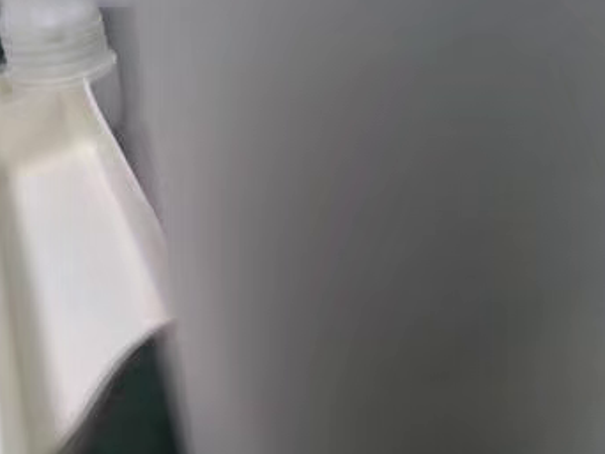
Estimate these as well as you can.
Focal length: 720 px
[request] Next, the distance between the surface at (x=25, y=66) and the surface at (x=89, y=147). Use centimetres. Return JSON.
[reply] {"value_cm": 5.1}
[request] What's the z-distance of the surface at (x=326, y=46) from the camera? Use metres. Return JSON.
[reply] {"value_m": 0.053}
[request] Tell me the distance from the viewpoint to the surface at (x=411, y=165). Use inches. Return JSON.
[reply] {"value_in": 2.2}
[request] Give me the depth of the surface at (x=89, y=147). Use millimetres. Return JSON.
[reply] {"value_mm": 330}
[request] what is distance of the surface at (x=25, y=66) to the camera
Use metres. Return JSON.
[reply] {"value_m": 0.338}
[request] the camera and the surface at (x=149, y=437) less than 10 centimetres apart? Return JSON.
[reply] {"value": true}
